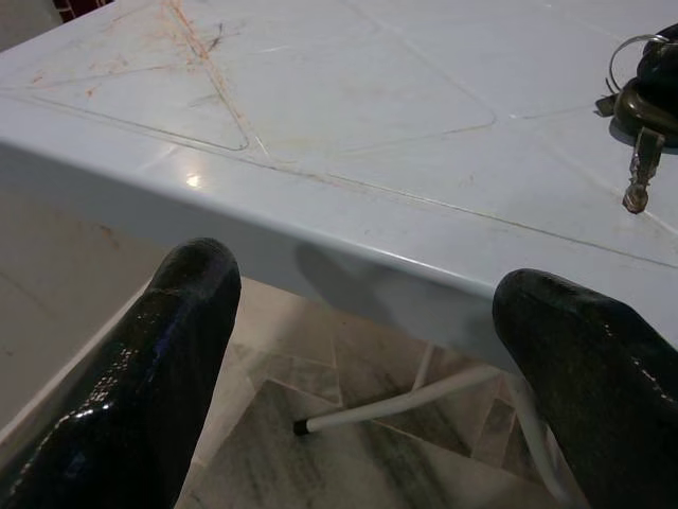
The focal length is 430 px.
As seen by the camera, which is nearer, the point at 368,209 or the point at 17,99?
the point at 368,209

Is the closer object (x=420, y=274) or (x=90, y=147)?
(x=420, y=274)

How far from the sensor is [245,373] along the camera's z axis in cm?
94.5

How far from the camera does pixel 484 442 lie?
83.8 cm

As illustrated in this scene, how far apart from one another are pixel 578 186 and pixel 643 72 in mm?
62

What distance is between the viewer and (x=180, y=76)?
10.16 inches

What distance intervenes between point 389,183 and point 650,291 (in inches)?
4.01

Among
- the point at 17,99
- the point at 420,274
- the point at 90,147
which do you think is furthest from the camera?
the point at 17,99

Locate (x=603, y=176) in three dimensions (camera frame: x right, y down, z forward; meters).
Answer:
(0.110, -0.033, 0.182)

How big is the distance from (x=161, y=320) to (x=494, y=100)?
0.214m

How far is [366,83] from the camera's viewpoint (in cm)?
24.5

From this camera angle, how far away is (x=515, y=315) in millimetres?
96

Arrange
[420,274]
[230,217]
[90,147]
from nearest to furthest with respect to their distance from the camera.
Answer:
[420,274] < [230,217] < [90,147]

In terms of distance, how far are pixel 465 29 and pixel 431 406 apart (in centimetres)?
76.0

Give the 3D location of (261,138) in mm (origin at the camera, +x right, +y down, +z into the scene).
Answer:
(-40, -57, 211)

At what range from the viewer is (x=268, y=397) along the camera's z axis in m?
0.908

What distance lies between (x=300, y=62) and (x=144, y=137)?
0.352 feet

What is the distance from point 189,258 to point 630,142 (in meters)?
0.202

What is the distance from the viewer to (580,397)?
0.074m

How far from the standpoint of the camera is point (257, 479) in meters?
0.810

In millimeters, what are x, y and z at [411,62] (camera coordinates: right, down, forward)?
(41, -117, 260)

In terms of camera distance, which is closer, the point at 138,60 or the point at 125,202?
the point at 125,202

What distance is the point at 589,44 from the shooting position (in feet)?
0.880
